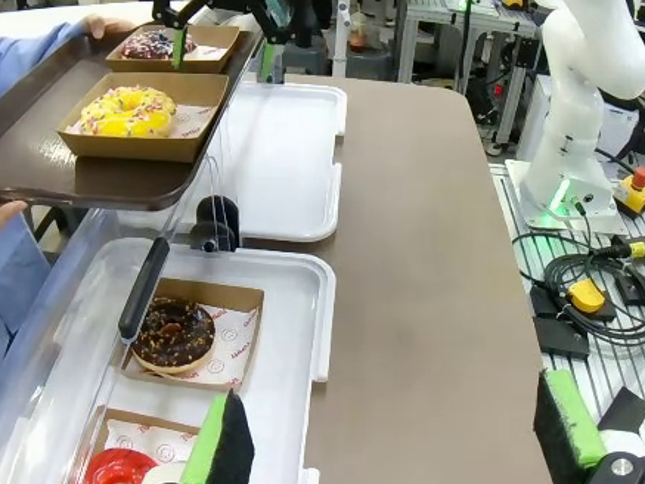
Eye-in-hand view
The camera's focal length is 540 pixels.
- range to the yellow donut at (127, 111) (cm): 45.8
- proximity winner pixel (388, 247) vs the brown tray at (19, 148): brown tray at (19, 148)
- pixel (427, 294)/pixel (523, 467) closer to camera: pixel (523, 467)
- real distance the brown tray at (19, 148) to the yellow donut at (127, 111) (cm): 12.6
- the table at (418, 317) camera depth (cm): 62.1
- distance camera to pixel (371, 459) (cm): 48.4
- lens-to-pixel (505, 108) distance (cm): 261.4
